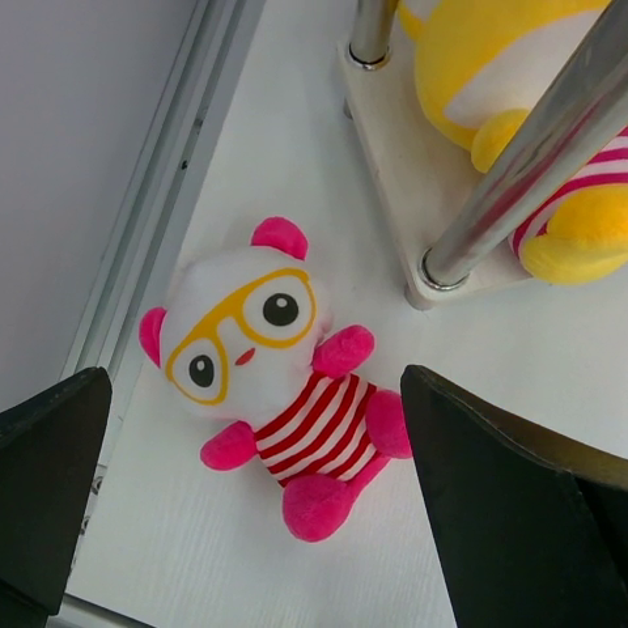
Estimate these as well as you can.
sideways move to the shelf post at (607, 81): right 91 mm
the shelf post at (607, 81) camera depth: 131 mm
